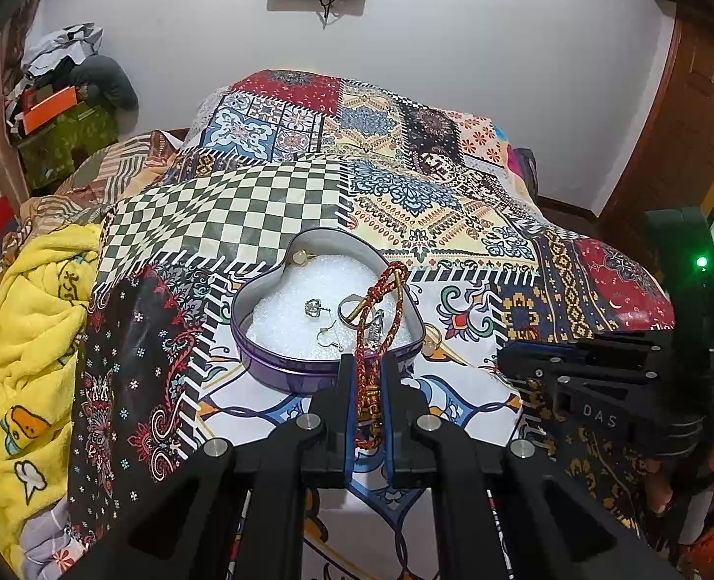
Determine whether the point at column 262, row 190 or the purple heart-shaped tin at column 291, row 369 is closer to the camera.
purple heart-shaped tin at column 291, row 369
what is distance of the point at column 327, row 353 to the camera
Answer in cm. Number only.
14.9
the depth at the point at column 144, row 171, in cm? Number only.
42.6
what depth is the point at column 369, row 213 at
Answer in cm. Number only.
24.0
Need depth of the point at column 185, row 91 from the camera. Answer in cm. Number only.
104.7
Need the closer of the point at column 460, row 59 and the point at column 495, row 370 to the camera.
point at column 495, row 370
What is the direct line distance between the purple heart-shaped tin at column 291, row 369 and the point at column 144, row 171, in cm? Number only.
53.2
